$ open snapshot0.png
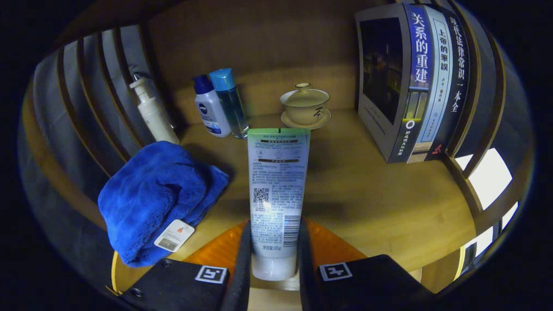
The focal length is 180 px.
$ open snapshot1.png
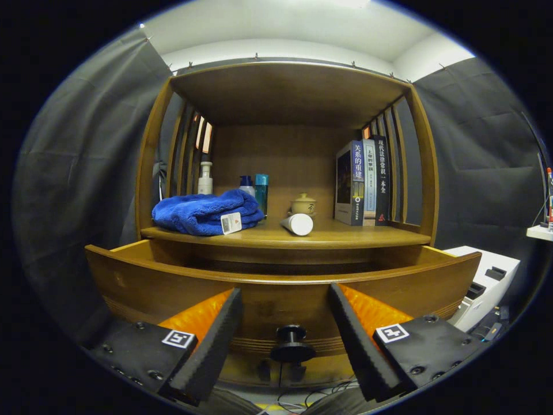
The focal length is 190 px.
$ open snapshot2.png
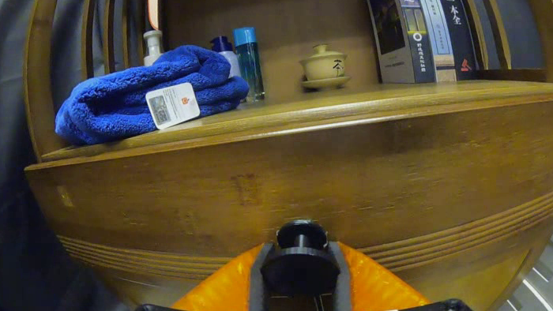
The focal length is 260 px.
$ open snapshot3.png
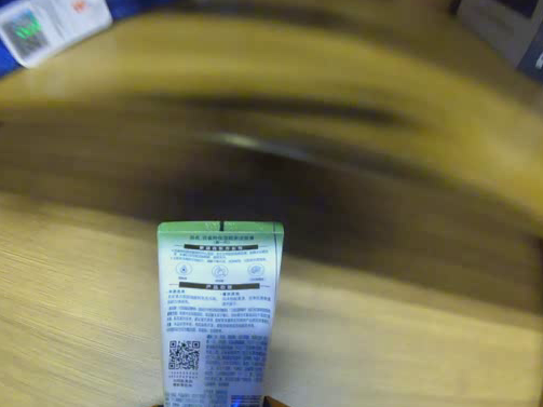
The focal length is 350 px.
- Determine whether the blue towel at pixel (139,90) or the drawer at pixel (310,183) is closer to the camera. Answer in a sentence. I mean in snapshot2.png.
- That's the drawer.
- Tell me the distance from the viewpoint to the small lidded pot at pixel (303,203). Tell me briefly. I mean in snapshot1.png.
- 54.1 centimeters or so.
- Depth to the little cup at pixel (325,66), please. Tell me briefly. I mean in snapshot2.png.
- About 39.4 centimeters.
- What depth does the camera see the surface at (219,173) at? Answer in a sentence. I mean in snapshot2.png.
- That's 14.4 centimeters.
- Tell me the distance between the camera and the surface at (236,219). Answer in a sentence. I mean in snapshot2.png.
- It's 15.1 centimeters away.
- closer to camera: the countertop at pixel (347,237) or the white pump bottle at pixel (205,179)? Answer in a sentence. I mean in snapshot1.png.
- The countertop is closer.
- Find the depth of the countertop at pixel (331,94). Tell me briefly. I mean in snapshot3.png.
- Estimated at 13.7 centimeters.
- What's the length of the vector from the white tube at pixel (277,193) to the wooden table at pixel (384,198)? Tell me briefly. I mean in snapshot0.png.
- Around 15.0 centimeters, point to point.
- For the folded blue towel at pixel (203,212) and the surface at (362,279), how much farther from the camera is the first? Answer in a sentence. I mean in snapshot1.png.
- The folded blue towel at pixel (203,212) sits 12.0 centimeters further back.
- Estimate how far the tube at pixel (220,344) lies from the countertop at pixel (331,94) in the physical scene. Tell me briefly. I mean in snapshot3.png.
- About 11.5 centimeters apart.
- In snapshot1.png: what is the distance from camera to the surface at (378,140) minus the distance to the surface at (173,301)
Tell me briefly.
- 28.8 centimeters farther.
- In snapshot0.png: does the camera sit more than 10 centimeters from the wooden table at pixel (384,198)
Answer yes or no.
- yes
